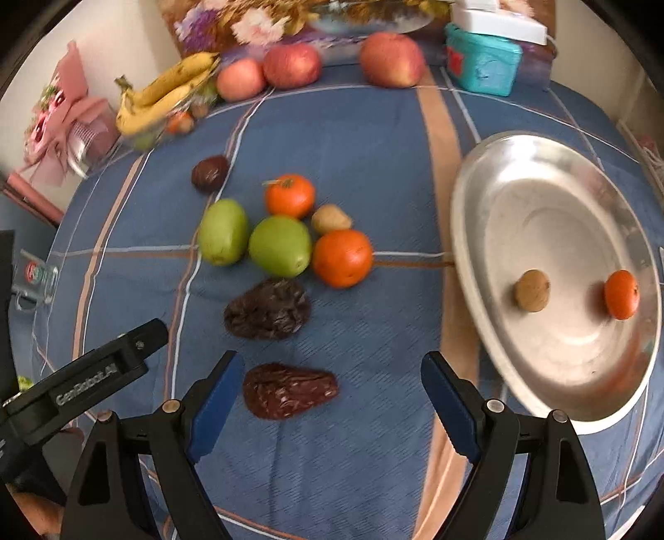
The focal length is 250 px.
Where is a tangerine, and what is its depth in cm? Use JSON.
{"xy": [342, 259], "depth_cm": 13.7}
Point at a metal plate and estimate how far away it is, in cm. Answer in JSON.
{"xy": [531, 203], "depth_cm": 14.8}
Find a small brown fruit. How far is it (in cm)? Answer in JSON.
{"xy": [533, 287], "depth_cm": 11.4}
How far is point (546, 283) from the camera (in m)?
0.112
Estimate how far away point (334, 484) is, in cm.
11.9
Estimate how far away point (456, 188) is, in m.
0.131
